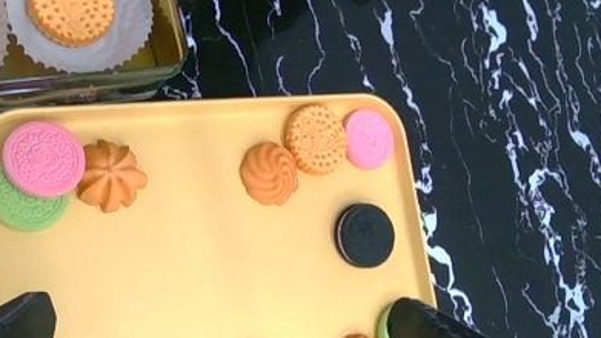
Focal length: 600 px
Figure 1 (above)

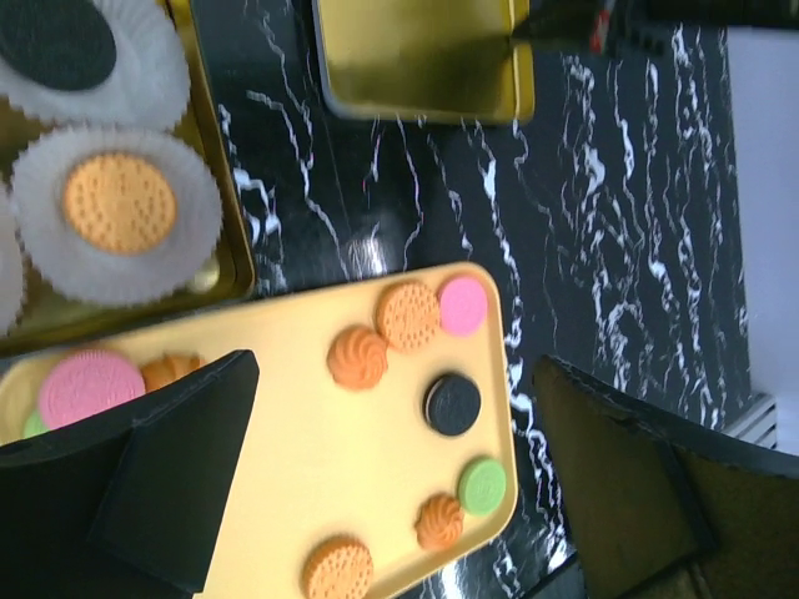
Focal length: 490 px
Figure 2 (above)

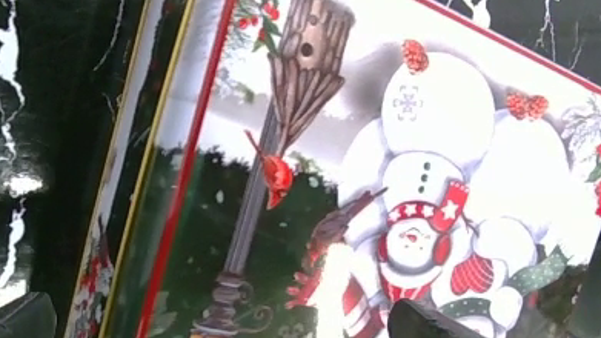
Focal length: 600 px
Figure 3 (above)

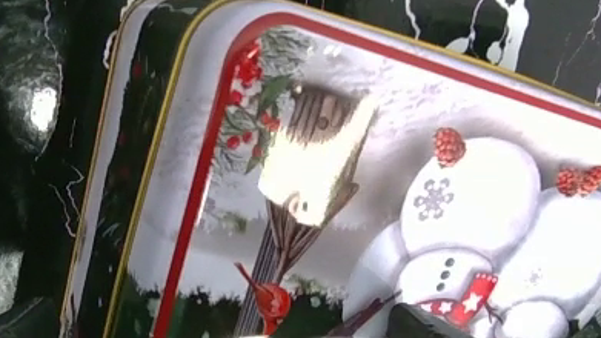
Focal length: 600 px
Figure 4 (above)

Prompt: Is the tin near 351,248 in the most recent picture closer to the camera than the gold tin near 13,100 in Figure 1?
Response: Yep.

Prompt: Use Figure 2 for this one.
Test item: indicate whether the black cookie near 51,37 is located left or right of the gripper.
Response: Left.

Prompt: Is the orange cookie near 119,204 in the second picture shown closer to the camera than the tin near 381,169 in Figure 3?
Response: Nope.

